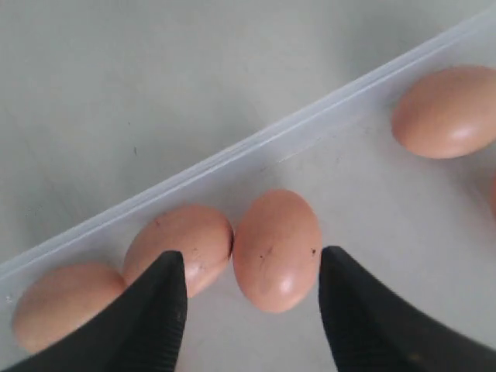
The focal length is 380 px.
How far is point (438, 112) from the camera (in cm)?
17.5
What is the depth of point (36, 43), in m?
0.248
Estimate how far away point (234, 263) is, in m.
0.178
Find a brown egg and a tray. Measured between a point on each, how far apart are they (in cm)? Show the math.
Brown egg: pixel (277, 239), depth ~ 16.9 cm
Tray: pixel (411, 216), depth ~ 21.0 cm
Offset in the image plane ~ 7.6 cm
Depth offset = 21.0 - 16.9 = 4.1 cm
Total distance = sqrt(offset in the image plane**2 + depth offset**2) = sqrt(7.6**2 + 4.1**2) = 8.6 cm
